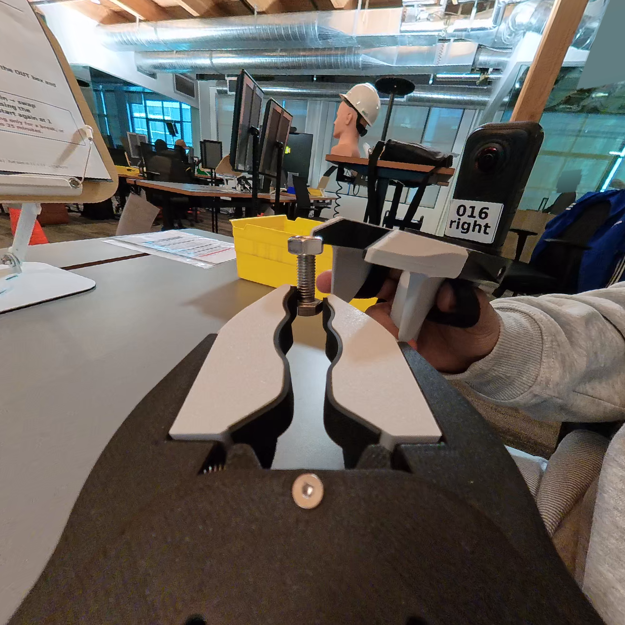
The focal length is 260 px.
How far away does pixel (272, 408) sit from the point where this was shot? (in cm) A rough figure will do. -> 7
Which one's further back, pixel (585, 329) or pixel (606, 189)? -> pixel (606, 189)
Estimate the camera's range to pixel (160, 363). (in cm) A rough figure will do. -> 26
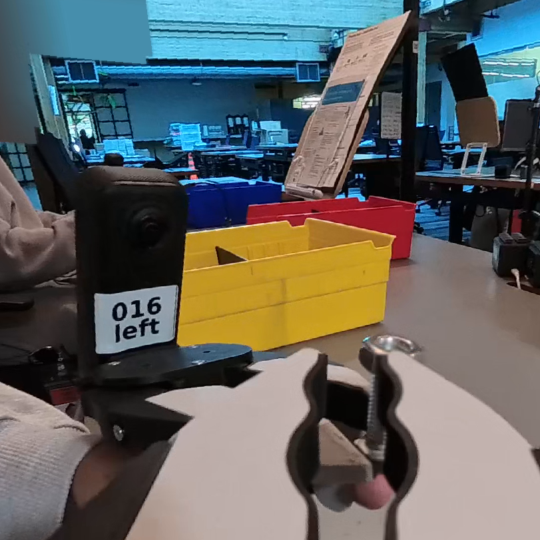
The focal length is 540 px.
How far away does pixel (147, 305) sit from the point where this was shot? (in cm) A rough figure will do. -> 27
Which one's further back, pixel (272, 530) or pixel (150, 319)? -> pixel (150, 319)
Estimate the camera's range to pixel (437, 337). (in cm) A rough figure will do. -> 58
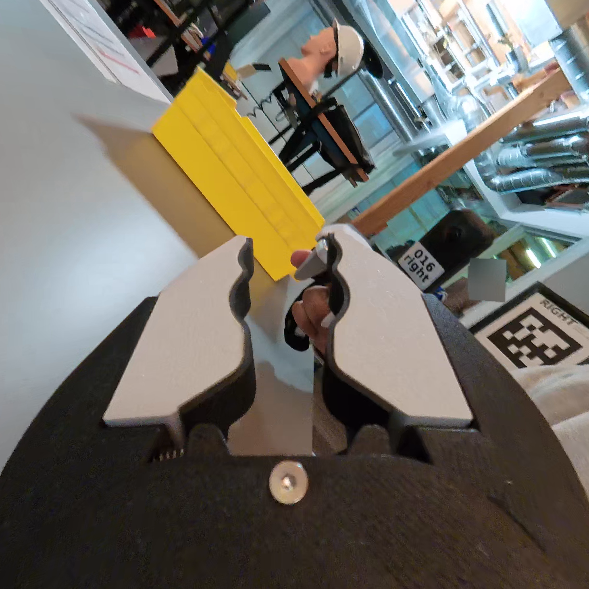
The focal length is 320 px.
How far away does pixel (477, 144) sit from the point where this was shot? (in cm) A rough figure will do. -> 266
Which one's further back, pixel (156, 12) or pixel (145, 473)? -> pixel (156, 12)
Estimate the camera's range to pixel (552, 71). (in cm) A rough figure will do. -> 253
